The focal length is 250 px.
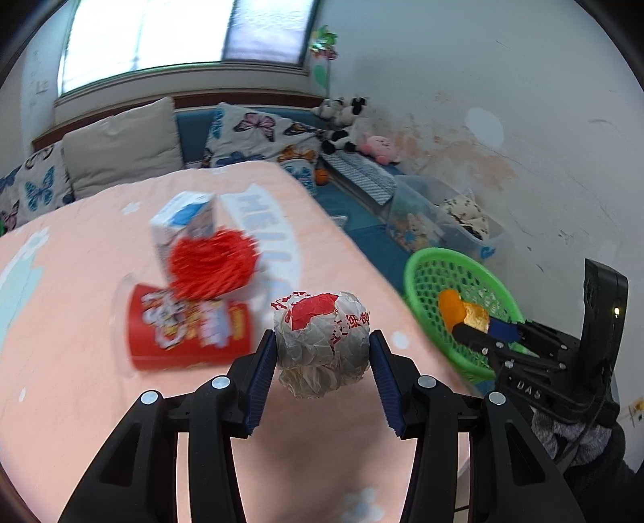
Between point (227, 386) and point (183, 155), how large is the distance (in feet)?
4.116

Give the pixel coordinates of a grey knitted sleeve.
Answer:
(564,433)

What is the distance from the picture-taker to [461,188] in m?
0.916

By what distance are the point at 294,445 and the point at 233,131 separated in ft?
3.942

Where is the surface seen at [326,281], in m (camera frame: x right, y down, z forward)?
(0.007, 0.009, 0.321)

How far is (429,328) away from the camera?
29.0 centimetres

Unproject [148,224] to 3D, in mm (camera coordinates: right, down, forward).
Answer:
(-284, -81, 329)

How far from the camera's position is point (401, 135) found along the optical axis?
1.101m

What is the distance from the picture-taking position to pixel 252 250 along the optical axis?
223mm

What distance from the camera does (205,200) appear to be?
0.214 metres

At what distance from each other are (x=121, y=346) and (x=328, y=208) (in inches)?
39.06

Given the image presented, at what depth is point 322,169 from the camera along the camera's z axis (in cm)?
125.0

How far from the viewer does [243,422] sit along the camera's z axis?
63 mm

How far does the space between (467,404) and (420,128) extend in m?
1.273

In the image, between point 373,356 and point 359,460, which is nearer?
point 373,356

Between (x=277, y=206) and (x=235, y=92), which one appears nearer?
(x=277, y=206)

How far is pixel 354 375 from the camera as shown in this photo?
0.385ft

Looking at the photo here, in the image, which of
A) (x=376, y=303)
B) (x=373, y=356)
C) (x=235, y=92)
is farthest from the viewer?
(x=235, y=92)
